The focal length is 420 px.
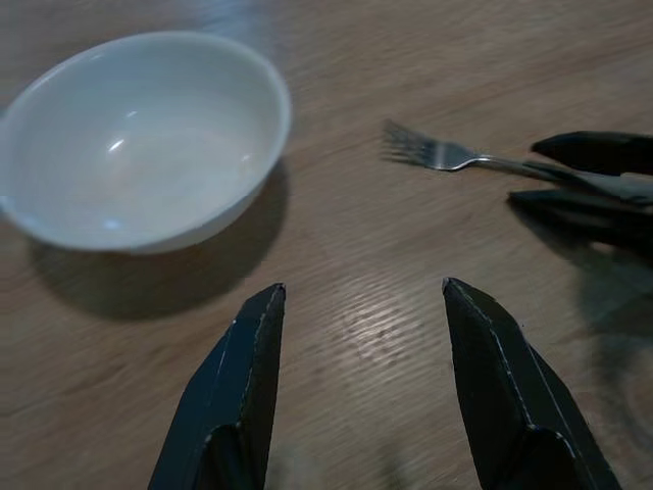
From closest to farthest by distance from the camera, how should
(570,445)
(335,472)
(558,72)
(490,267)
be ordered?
1. (570,445)
2. (335,472)
3. (490,267)
4. (558,72)

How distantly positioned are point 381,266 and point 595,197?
12.3 cm

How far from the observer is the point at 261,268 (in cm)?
22.5

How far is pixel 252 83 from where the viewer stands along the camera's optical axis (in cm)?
23.1

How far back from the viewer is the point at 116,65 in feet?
0.778

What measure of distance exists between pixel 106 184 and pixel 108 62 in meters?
0.069

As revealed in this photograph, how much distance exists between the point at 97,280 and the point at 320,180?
5.38 inches

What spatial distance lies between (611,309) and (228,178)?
0.713 ft

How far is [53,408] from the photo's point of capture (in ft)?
0.610

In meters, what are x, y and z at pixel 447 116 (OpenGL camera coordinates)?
(0.080, 0.089, -0.285)

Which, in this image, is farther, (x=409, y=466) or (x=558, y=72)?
(x=558, y=72)

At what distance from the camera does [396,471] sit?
6.84 inches

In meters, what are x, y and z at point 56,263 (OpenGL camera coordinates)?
(-0.148, -0.009, -0.224)

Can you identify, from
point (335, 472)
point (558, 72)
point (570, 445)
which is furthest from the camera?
point (558, 72)

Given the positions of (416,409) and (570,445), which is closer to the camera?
(570,445)

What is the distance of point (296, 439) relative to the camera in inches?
7.12

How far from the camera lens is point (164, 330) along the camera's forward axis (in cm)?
20.6

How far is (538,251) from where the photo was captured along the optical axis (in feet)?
0.765

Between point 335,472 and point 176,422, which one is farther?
point 335,472

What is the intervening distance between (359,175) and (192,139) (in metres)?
0.105

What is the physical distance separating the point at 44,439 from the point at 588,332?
0.256 metres

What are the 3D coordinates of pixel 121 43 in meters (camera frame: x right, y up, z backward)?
(-0.117, 0.114, -0.233)

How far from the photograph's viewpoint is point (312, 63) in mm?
317
